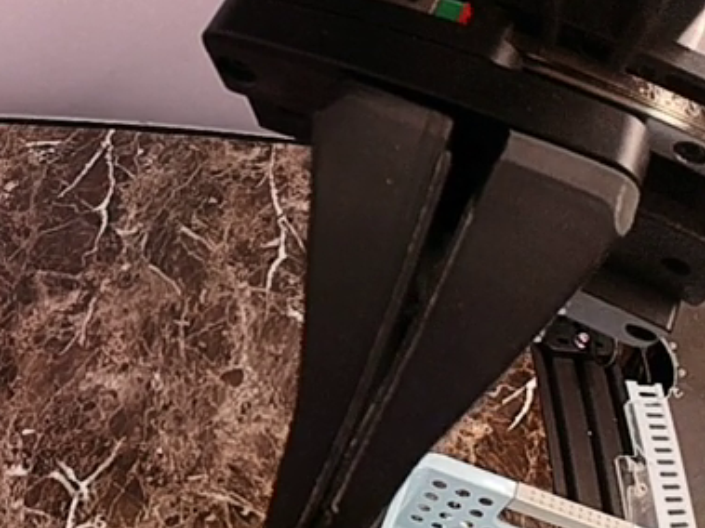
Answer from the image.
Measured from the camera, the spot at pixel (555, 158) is 0.082 m away.
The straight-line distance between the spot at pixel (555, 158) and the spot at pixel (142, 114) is 0.686 m.
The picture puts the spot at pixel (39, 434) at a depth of 0.391 m.
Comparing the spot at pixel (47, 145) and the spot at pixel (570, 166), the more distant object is the spot at pixel (47, 145).
